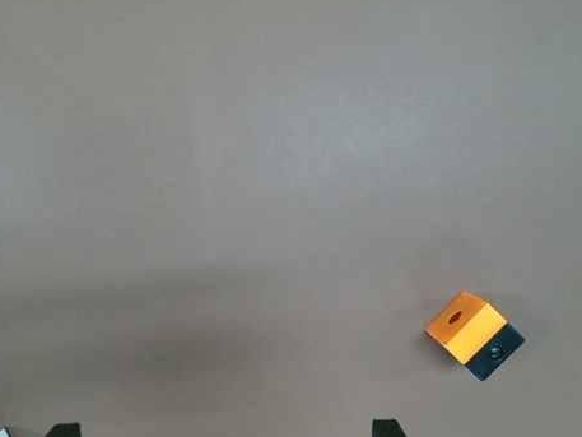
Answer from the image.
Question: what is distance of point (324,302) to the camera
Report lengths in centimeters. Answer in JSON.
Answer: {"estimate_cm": 64}

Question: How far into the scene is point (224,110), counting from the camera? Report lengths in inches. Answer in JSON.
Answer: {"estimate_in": 25}

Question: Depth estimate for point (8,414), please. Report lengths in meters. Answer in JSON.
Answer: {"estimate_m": 0.63}

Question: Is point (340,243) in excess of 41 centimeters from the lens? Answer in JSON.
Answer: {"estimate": true}

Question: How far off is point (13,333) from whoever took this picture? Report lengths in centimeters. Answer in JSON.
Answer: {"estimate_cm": 63}

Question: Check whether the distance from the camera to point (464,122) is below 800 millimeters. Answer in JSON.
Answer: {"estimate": true}

